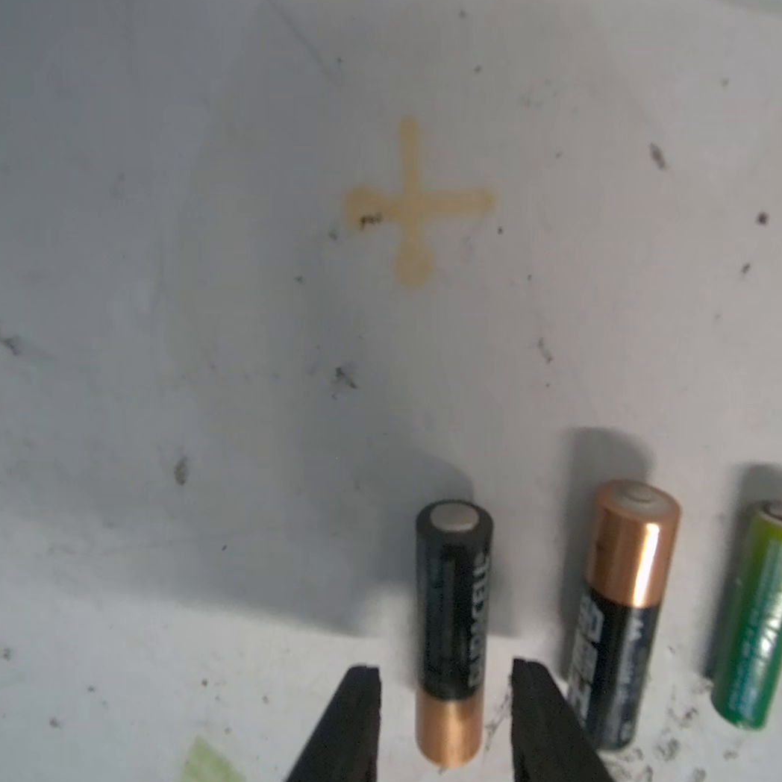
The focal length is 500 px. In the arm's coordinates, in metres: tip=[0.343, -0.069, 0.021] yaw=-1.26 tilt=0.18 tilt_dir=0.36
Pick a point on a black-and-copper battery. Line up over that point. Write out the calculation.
Black-and-copper battery: pixel (450, 628)
Spot straight below the gripper: (447, 665)
Error right in the image ≈ 0.001 m
Error up in the image ≈ 0.010 m
Image right, in the arm's axes = (cos(yaw), sin(yaw)) = (cos(-1.26), sin(-1.26)) = (0.306, -0.952)
Image up, in the arm's axes = (-sin(yaw), cos(yaw)) = (0.952, 0.306)
Move = error right · image right + error up · image up = 0.001 · (0.306, -0.952) + 0.010 · (0.952, 0.306) = (0.010, 0.002) m
Target = tip + move = (0.343, -0.069) + (0.010, 0.002) = (0.353, -0.067) m
Length of the move = √(0.010² + 0.002²) = 0.010 m
Lined up already (within 0.02 m)? 0.010 < 0.02, so yes
